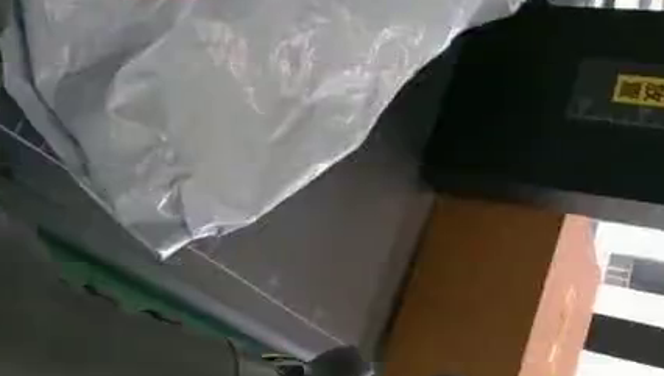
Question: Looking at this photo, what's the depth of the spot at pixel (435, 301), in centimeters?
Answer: 46.8 centimeters

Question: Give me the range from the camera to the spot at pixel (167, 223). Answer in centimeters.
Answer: 22.8 centimeters

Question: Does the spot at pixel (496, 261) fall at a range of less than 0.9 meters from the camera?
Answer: yes

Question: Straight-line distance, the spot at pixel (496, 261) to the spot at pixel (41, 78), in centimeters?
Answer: 33.4 centimeters

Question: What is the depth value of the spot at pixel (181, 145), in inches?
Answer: 9.0 inches

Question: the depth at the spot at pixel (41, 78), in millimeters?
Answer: 213 millimeters

